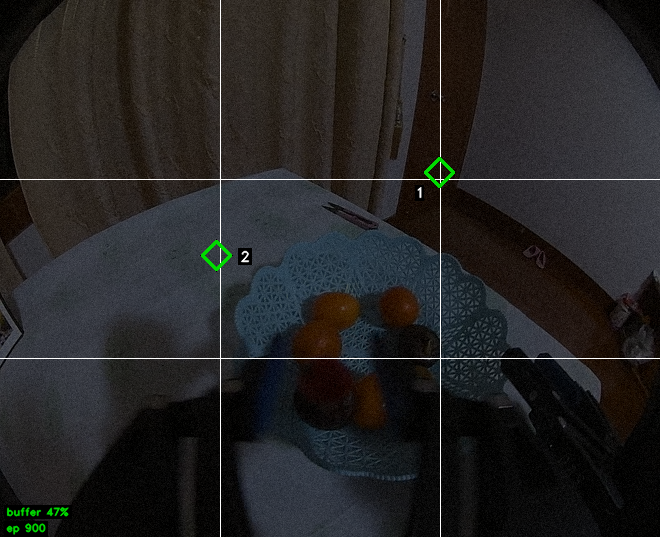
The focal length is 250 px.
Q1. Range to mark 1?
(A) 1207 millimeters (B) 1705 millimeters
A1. (B)

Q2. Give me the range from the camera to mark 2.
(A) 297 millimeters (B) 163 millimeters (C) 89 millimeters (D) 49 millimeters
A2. (A)

